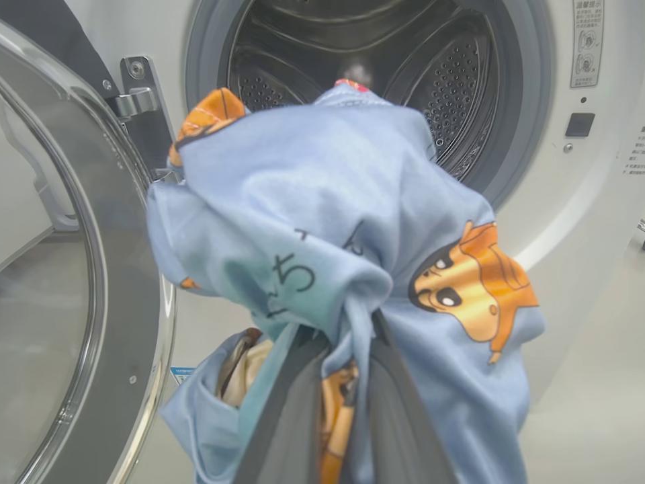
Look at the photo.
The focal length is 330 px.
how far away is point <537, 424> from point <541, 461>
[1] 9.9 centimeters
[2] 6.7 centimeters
2
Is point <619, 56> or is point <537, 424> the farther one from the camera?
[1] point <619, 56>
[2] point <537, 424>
2
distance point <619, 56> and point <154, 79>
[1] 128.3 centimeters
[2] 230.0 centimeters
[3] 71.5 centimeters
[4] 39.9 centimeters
4
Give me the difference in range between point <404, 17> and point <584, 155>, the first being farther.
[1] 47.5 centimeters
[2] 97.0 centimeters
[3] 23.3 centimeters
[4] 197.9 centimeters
3
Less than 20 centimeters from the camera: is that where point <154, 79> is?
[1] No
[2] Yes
1
